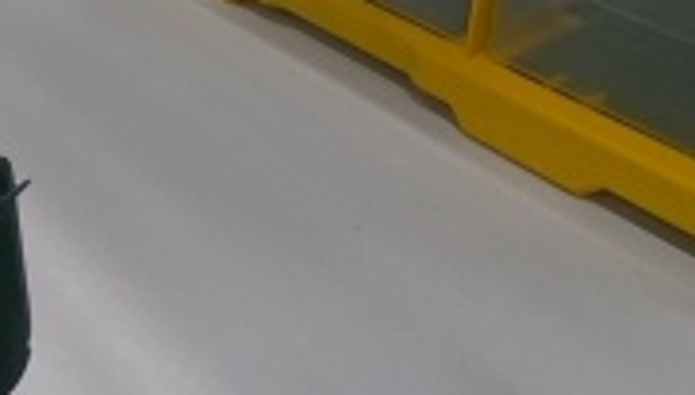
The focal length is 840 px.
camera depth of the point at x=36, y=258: 23.5 cm
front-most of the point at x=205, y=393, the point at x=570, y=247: the point at x=205, y=393
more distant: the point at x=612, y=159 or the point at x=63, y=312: the point at x=612, y=159
